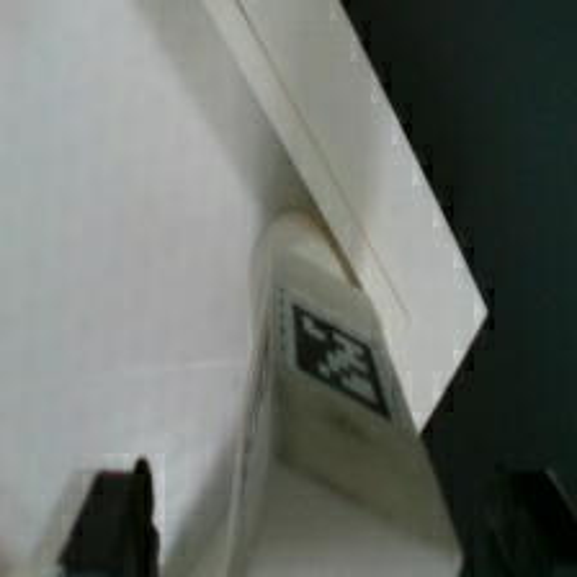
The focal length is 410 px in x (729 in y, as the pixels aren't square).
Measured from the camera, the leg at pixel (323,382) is 8 centimetres away.
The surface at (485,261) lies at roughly 17 centimetres from the camera.
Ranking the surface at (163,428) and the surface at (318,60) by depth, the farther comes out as the surface at (163,428).
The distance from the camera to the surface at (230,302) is 15 centimetres.
